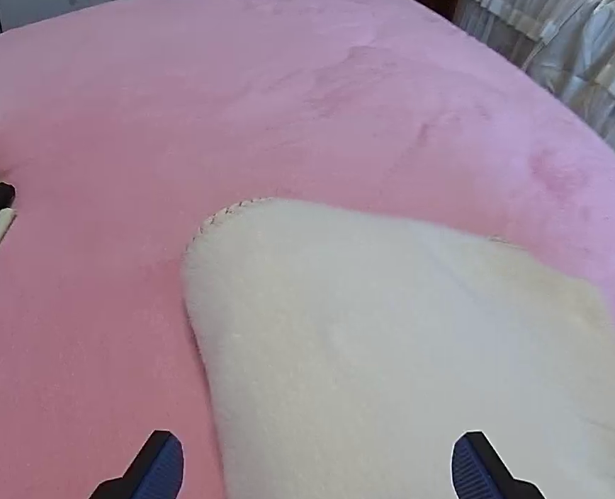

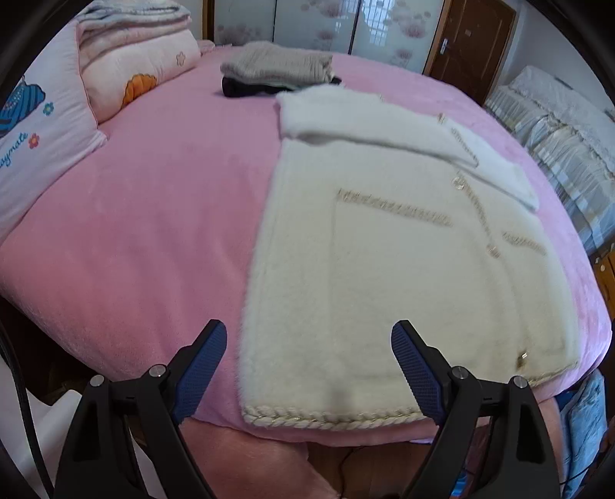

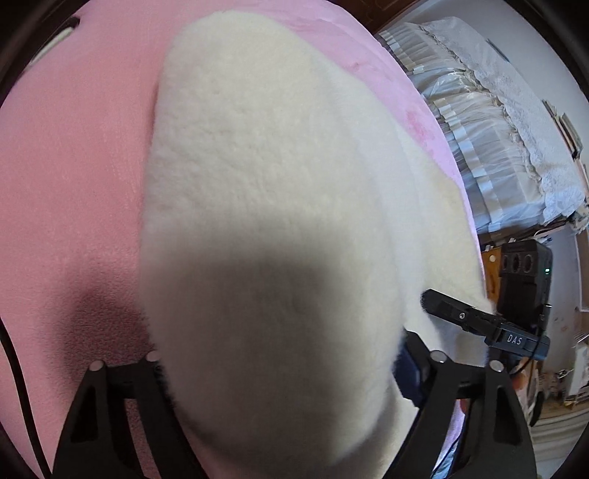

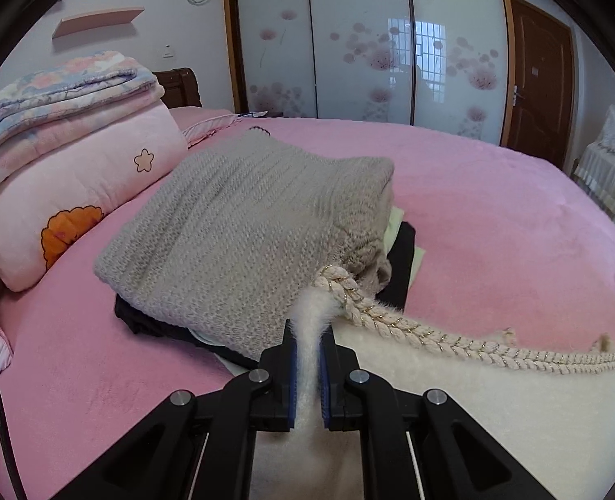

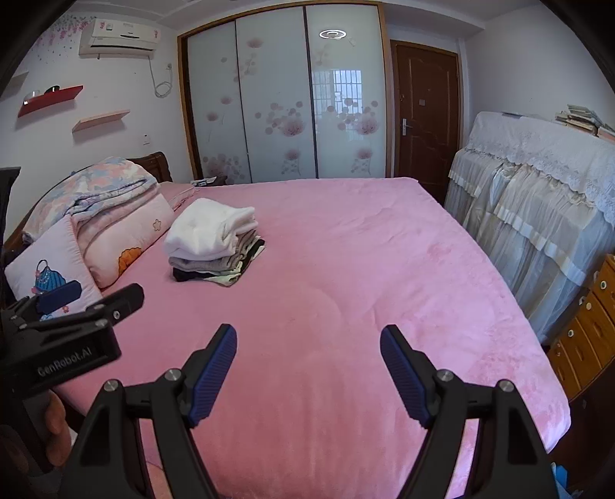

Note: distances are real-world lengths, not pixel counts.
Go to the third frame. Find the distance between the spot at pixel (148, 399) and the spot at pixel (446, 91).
1.360 m

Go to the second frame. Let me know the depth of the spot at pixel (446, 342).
0.168 m

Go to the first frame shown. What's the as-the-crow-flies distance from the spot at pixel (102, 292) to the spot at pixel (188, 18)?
0.765 m

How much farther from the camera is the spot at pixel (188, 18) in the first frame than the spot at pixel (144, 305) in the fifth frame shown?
0.222 m

